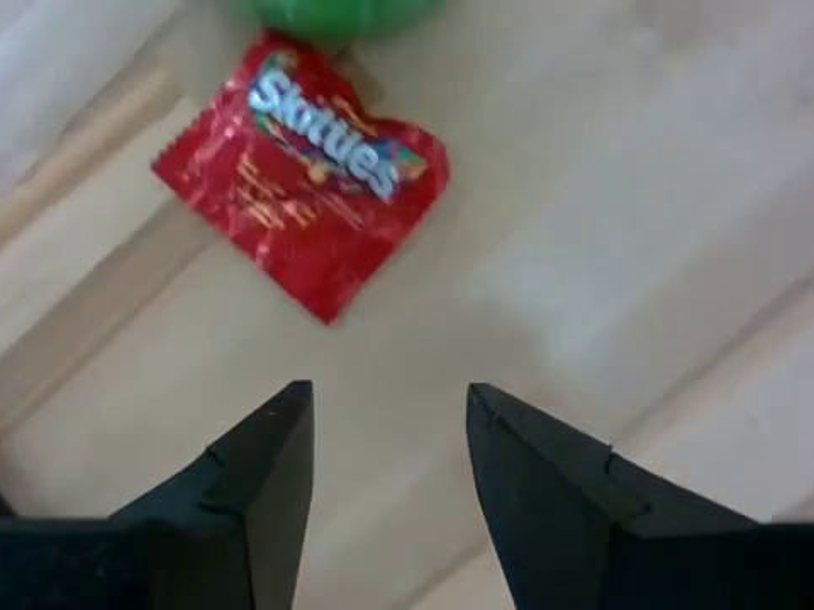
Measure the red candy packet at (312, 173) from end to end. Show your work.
Physical span ≈ 8.1 cm
Endpoints: (217, 93), (397, 245)
Apparent span = sqrt((397 - 217)^2 + (245 - 93)^2) = 236 px
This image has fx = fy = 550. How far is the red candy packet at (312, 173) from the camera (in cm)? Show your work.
Distance = focal length * physical span / apparent span = 550 * 8.1 / 236 = 18.9 cm
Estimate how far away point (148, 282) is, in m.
0.196
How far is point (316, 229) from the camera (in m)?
0.186
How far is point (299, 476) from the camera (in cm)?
8.6
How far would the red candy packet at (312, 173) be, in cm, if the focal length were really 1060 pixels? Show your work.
Distance = focal length * physical span / apparent span = 1060 * 8.1 / 236 = 36.4 cm
